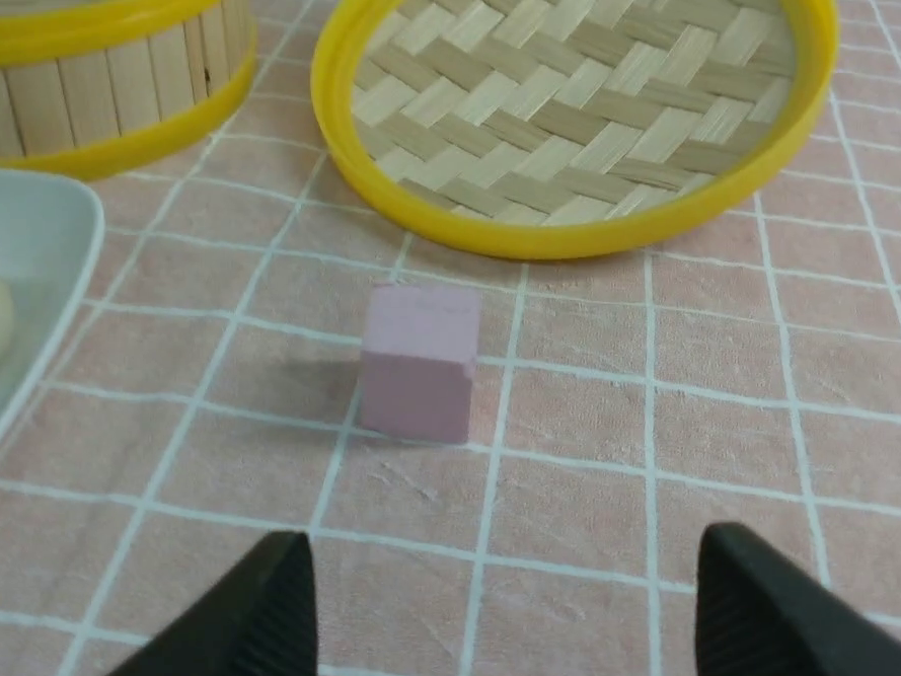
Prompt: What is the position of the shallow woven bamboo lid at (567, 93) expressed in the camera frame? Axes: x right, y down, z forward. Answer in centimetres.
Response: [4.5, -12.0, 41.8]

